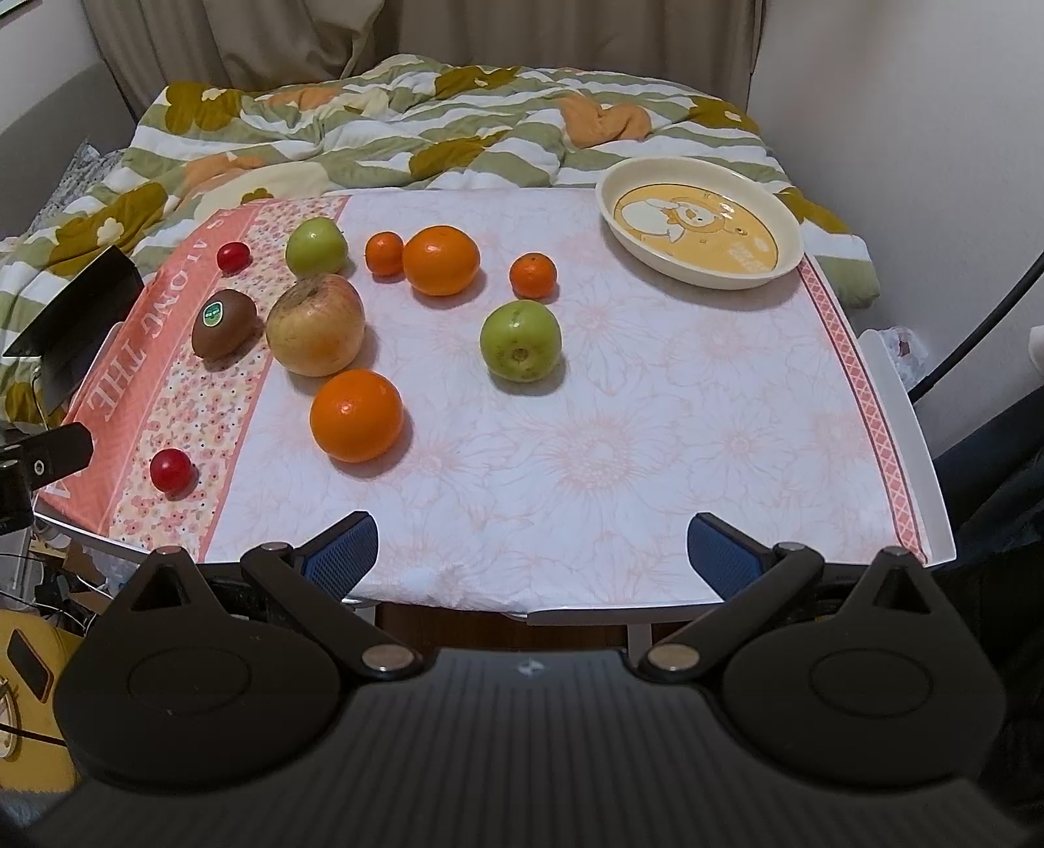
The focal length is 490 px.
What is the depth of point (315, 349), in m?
0.293
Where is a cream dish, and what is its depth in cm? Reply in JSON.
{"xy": [702, 232], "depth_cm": 42.5}
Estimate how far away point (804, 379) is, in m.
0.338
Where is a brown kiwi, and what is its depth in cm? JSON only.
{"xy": [224, 323], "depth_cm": 32.0}
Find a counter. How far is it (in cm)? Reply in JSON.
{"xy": [653, 457], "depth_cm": 30.1}
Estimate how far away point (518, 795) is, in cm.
3.6
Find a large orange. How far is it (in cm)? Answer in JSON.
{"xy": [356, 415], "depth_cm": 27.1}
